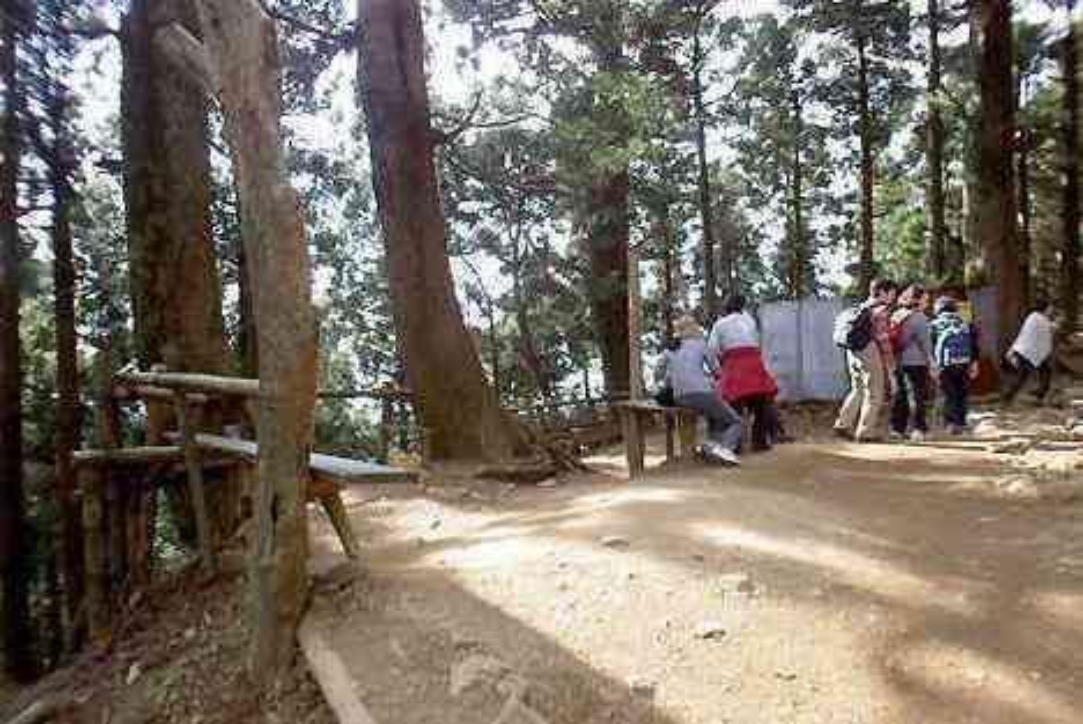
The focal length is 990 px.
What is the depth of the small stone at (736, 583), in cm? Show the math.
Edges: (719, 581), (756, 585)
True size ≈ 16.2 cm
Size in the image = √((756 − 719)² + (585 − 581)²) = 37 px
Distance from the camera = focal length × true size ÷ size in the image = 990 × 16.2 ÷ 37 = 433.5 cm
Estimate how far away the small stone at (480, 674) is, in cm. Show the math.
Edges: (449, 683), (505, 666)
True size ≈ 22.5 cm
Size in the image = √((505 − 449)² + (683 − 666)²) = 59 px
Distance from the camera = focal length × true size ÷ size in the image = 990 × 22.5 ÷ 59 = 377.5 cm
